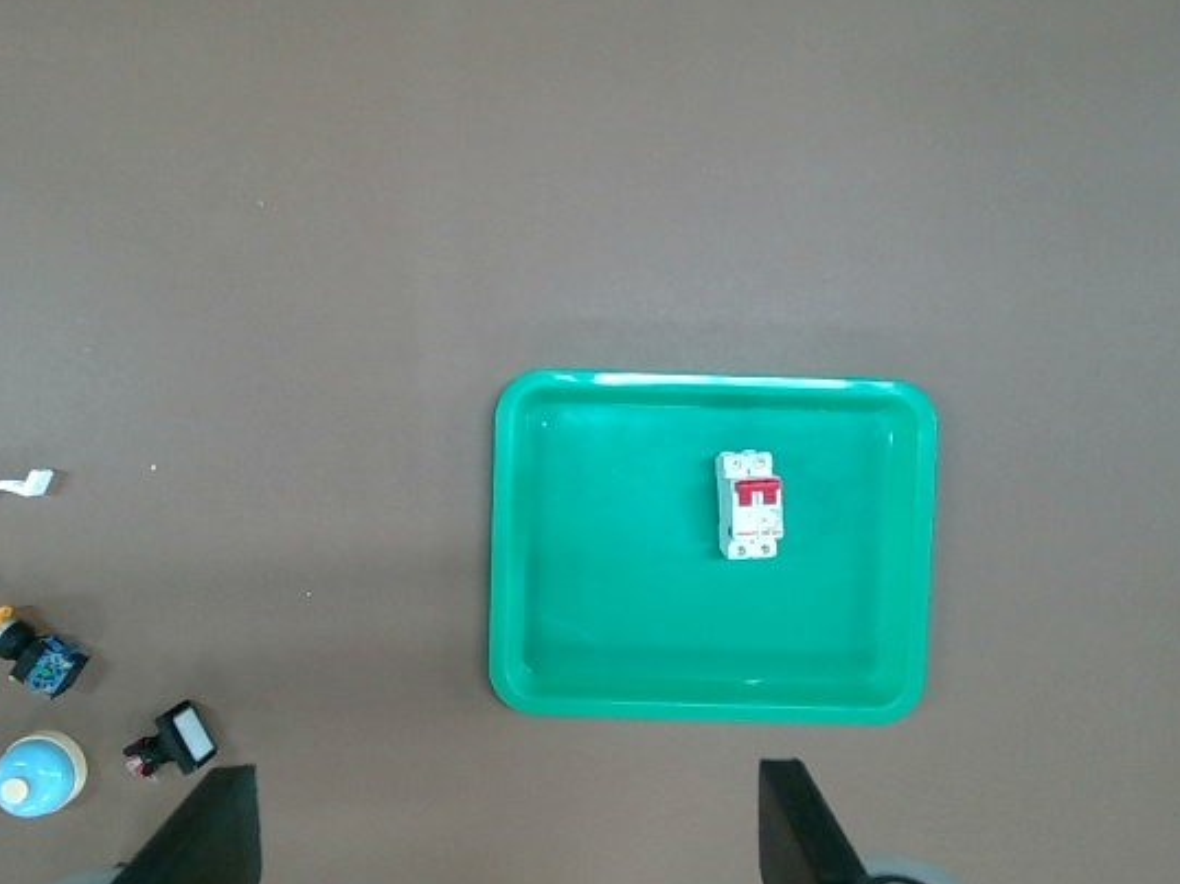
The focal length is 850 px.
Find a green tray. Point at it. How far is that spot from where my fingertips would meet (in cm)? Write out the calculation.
Where the fingertips would meet: at (508, 777), depth ≈ 16.4 cm
Green tray: at (626, 617), depth ≈ 67.1 cm
Forward = object depth - fingertip depth = 67.1 - 16.4 = 50.7 cm
Right of the fingertips ≈ 5.9 cm
Down from the fingertips ≈ 5.8 cm
Straight-line distance = √(forward² + right² + down²) = √(50.7² + 5.9² + 5.8²) = 51.4 cm
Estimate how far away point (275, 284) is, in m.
0.662
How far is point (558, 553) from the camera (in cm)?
67.0
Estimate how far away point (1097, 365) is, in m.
0.654
